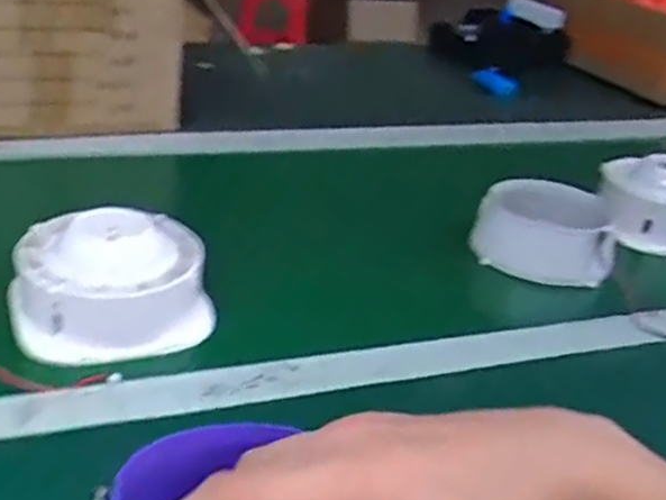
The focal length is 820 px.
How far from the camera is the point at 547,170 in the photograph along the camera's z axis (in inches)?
42.85

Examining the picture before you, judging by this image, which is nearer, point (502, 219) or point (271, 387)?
point (271, 387)

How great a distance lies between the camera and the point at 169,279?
584 millimetres

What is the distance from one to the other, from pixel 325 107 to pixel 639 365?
0.912 m

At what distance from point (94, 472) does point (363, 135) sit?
2.104 ft

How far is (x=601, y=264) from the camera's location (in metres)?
0.715

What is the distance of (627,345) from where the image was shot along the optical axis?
0.632 m

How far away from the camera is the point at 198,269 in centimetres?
58.9

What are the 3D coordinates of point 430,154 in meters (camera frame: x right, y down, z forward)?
(0.120, -0.117, 1.011)

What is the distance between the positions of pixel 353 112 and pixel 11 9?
0.808m

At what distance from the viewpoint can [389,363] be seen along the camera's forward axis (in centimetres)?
57.8

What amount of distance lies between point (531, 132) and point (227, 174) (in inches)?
15.66

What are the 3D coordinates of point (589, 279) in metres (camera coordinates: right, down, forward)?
(0.224, 0.026, 0.728)

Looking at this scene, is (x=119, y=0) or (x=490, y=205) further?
(x=119, y=0)

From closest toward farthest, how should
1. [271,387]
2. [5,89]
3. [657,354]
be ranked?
[271,387], [657,354], [5,89]

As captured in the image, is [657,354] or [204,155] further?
[204,155]

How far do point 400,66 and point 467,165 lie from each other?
0.358m

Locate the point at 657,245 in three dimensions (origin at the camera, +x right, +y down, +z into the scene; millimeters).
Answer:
(318, -4, 818)

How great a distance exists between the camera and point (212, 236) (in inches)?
40.26

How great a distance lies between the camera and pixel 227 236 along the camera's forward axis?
3.344 ft

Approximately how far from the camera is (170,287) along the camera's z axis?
0.569 metres

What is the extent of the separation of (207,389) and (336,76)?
99.0cm

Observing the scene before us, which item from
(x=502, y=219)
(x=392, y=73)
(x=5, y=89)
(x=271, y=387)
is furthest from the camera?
(x=392, y=73)
